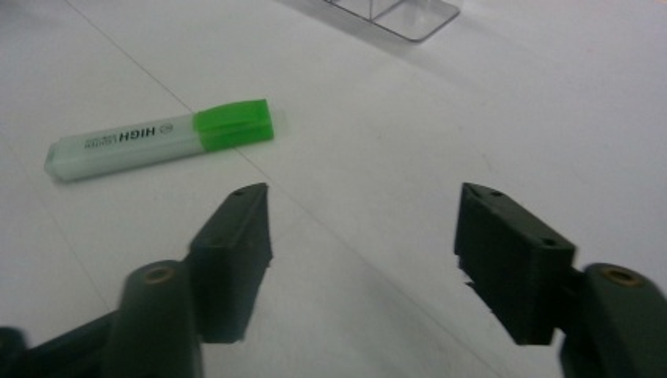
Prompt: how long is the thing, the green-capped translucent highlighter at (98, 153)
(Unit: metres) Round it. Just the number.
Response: 0.12

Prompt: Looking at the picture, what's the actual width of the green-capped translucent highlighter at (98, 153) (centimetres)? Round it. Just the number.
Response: 2

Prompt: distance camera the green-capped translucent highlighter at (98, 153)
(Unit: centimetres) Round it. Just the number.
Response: 18

